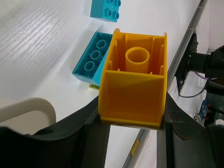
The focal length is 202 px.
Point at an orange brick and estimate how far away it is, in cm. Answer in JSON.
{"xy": [134, 83], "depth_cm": 10.3}
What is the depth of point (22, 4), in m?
0.172
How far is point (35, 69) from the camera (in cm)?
19.5
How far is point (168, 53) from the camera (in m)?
0.522
